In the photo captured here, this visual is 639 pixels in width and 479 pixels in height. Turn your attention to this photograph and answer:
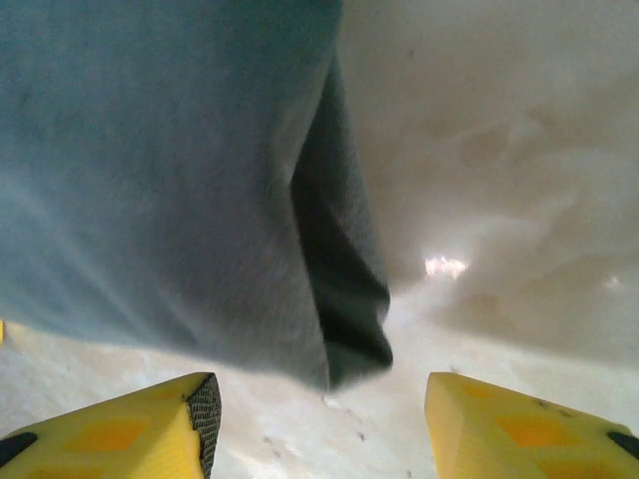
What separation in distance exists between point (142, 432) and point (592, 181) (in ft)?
0.308

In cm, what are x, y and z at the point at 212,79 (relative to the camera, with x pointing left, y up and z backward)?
(2.2, 3.4, -8.1)

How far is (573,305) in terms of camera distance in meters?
0.087

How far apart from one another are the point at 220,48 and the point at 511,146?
0.061 m

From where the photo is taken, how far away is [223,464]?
0.201 meters

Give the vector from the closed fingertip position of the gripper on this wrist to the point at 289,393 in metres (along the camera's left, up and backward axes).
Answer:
(0.012, -0.021, -0.054)

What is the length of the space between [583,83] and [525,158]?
0.016 meters

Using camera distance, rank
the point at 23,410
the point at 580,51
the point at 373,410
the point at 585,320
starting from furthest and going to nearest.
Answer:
the point at 23,410 > the point at 373,410 > the point at 585,320 > the point at 580,51

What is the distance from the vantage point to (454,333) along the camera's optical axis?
0.104m

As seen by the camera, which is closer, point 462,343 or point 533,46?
point 533,46

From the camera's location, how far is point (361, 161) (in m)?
0.092

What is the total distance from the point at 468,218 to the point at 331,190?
1.26 inches

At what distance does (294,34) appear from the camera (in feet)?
0.251

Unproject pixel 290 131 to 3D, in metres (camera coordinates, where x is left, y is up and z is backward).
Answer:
(0.006, 0.024, -0.083)

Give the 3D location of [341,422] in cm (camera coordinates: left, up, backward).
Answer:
(-0.8, -6.5, -14.2)

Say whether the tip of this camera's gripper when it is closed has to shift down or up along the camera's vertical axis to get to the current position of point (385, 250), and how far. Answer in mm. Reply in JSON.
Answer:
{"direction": "up", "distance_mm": 33}

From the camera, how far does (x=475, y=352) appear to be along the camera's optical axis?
10.4 centimetres

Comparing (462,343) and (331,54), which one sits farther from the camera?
(462,343)

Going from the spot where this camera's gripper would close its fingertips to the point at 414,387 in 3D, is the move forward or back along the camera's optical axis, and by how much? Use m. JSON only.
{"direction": "forward", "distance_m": 0.026}

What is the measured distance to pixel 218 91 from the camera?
8.1 cm

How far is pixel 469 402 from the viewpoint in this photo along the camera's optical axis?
74 mm

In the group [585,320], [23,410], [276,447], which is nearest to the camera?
[585,320]

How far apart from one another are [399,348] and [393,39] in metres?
0.081

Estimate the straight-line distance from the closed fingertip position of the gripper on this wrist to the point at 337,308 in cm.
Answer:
2.1

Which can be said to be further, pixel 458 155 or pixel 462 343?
pixel 462 343

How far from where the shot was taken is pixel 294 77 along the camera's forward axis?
7.9 centimetres
